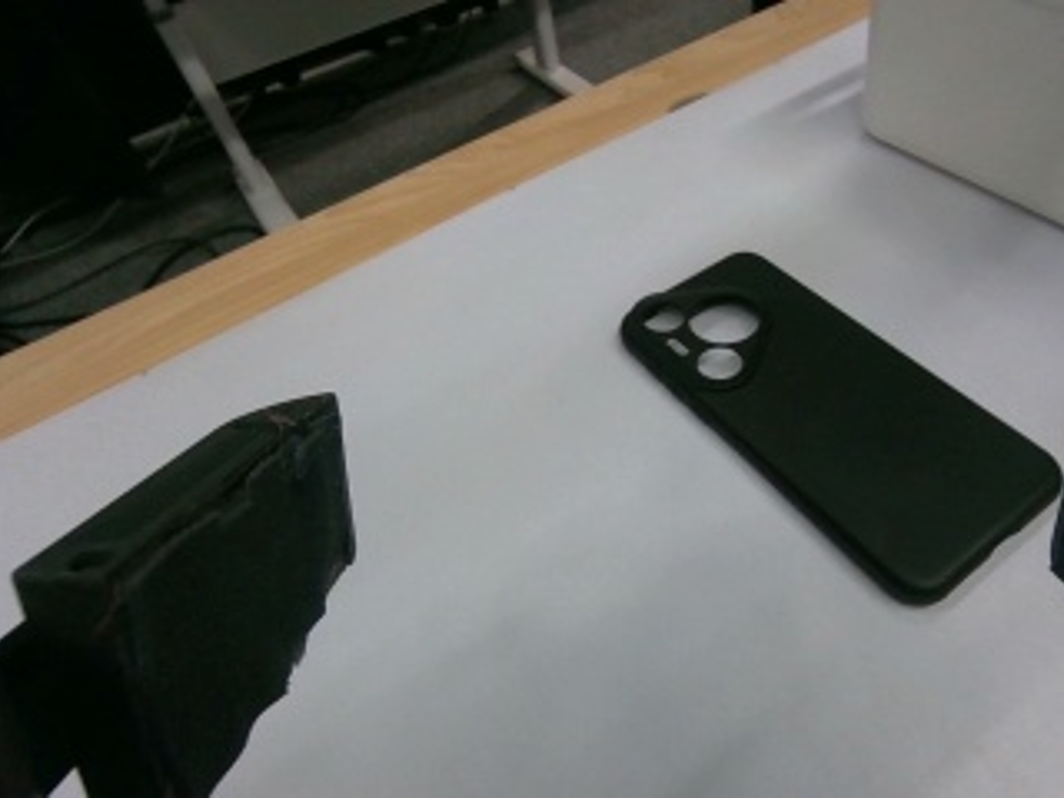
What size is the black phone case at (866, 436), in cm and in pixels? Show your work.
True size ≈ 15.6 cm
Opposite edges: (685, 283), (994, 545)
Size in the image = √((994 − 685)² + (545 − 283)²) = 405 px
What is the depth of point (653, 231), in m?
0.356
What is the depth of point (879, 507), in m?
0.236
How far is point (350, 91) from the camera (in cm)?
186.7
